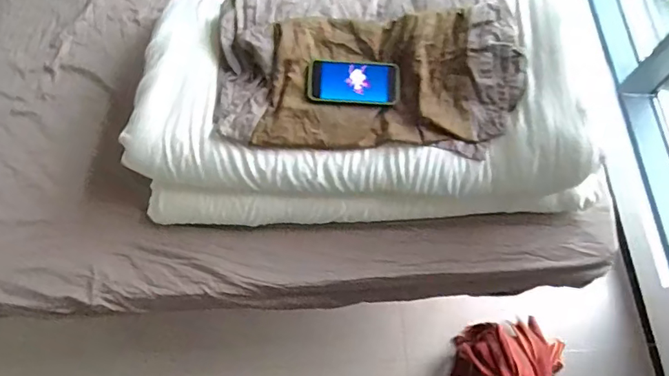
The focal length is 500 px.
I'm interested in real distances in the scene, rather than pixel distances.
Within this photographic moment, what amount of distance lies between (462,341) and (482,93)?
0.793 m

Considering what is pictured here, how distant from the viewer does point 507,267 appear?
3.467 feet

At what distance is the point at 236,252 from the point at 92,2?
0.729 metres

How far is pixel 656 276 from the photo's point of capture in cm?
137.5

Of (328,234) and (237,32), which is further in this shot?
(328,234)

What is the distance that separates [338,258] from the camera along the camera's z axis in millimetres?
1068

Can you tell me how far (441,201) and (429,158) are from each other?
121 millimetres

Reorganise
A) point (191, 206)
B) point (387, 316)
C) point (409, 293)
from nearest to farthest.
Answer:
1. point (191, 206)
2. point (409, 293)
3. point (387, 316)

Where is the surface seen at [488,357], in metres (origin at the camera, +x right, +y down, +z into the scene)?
(0.405, 0.446, 1.307)

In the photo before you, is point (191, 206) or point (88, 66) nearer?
point (191, 206)

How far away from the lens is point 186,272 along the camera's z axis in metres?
1.015

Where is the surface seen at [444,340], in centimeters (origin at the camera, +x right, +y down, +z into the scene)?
(31.9, 44.0, 143.9)

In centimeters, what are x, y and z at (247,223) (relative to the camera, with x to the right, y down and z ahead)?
(-17.3, 7.1, 98.7)

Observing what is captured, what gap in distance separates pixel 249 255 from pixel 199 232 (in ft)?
0.370

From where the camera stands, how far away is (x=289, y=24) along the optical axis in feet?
2.998

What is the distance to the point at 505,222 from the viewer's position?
3.408 ft

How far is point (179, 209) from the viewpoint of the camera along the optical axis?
0.979 metres

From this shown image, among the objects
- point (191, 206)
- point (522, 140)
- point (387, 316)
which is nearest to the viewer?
point (522, 140)

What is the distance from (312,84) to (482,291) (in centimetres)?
58.0

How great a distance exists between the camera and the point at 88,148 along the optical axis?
3.734ft

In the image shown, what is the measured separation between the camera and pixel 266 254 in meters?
1.035

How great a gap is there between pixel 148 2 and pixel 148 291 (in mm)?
694

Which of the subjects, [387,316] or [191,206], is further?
[387,316]
